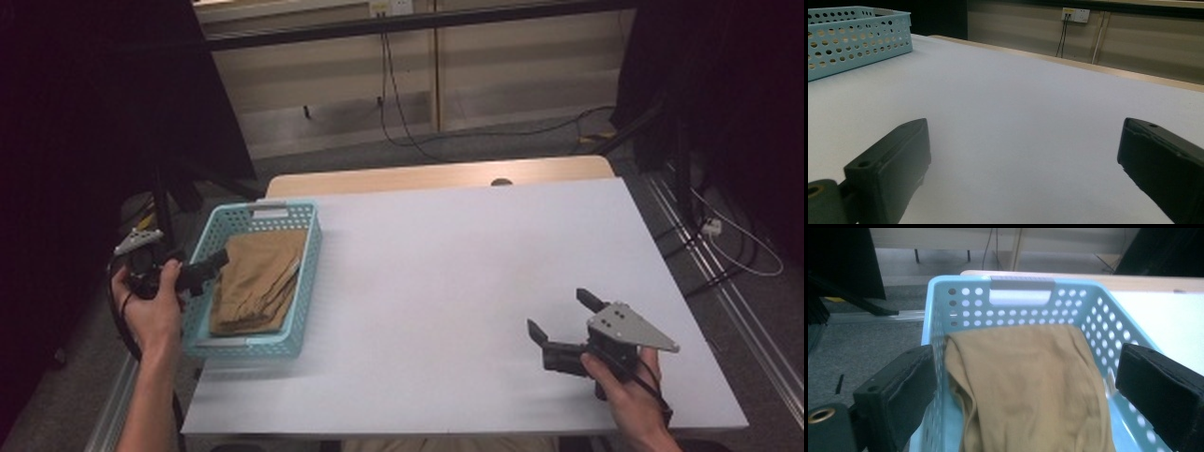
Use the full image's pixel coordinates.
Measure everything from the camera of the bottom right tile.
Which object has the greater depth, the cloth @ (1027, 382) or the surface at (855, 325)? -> It would be the surface at (855, 325).
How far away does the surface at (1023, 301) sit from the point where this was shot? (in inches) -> Roughly 10.2 inches from the viewpoint.
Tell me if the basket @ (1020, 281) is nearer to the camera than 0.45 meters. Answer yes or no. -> yes
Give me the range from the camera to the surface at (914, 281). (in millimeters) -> It's 1389 millimeters away.
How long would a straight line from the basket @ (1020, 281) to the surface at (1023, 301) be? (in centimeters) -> Estimated: 2.8 centimeters.
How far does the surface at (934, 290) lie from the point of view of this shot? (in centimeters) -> It's about 21.2 centimeters away.
